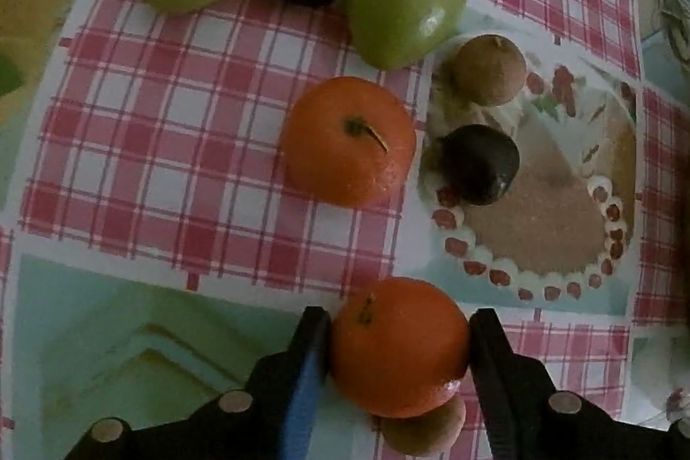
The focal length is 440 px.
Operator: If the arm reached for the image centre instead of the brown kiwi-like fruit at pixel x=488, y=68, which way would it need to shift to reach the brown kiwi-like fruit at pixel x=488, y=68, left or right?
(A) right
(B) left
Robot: (A)
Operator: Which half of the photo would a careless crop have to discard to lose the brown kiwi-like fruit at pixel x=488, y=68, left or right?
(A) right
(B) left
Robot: (A)
